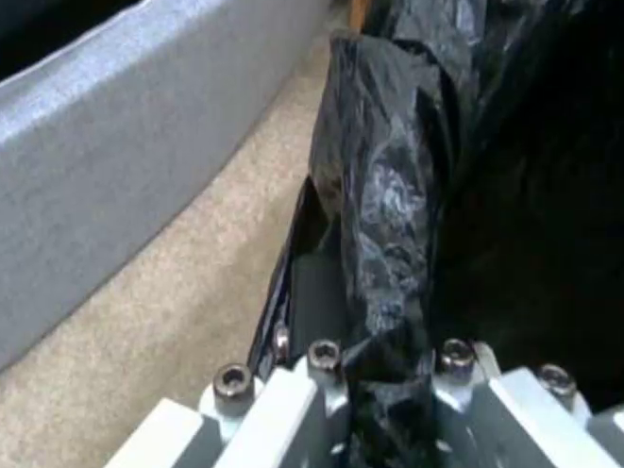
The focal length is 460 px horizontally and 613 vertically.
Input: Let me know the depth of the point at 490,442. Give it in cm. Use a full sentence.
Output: The estimated depth of the point at 490,442 from the camera is 9.1 centimetres.
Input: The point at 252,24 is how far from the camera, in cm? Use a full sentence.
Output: Relative to the camera, the point at 252,24 sits at a depth of 54.3 centimetres.
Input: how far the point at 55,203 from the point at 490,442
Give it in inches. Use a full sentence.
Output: The vector from the point at 55,203 to the point at 490,442 has a length of 16.3 inches.
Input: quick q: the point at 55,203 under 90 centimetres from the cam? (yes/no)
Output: yes
